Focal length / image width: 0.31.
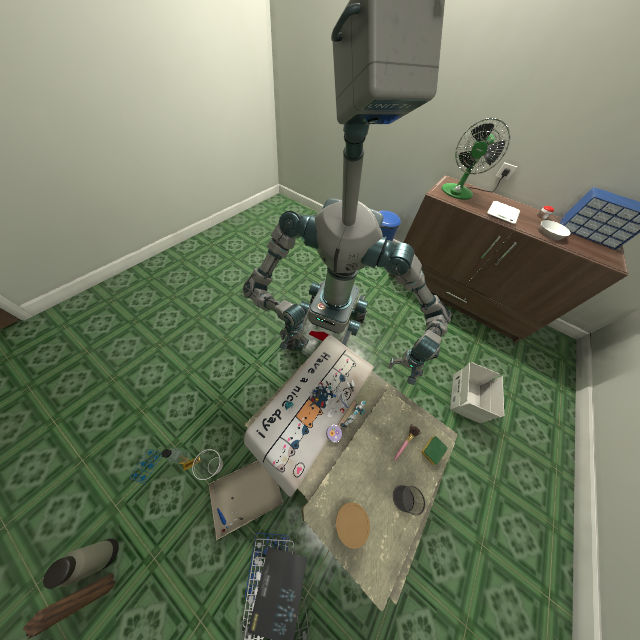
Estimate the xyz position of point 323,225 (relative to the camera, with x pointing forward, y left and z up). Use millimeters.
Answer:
(862, -13, 360)

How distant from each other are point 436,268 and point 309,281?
3.404 ft

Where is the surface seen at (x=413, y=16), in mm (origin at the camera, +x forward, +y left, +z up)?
(335, -139, 450)

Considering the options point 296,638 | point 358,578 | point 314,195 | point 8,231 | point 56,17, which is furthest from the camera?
point 314,195

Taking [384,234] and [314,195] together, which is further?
[314,195]

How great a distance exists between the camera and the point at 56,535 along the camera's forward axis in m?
0.98

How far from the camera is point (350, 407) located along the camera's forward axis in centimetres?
109.1

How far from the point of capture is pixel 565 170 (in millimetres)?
1378

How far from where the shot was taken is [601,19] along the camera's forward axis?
1038 millimetres

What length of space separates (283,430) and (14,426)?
145.4 centimetres

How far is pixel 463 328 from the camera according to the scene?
1859mm

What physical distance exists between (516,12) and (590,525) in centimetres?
259.4

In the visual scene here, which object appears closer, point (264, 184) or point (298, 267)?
point (298, 267)

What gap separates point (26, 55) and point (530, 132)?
2658 mm

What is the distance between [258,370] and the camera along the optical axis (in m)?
1.49

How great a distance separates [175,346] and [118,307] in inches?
23.06

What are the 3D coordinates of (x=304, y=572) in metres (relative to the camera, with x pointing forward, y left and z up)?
(0.981, 0.067, -1.094)

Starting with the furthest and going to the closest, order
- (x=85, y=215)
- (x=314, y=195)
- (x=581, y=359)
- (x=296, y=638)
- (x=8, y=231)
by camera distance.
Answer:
1. (x=314, y=195)
2. (x=581, y=359)
3. (x=85, y=215)
4. (x=8, y=231)
5. (x=296, y=638)

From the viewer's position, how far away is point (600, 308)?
5.558ft

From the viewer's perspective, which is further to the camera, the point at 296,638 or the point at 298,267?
the point at 298,267

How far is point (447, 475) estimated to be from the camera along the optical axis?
4.096 ft

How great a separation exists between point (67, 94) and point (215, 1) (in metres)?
1.12

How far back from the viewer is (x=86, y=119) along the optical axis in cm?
129.8
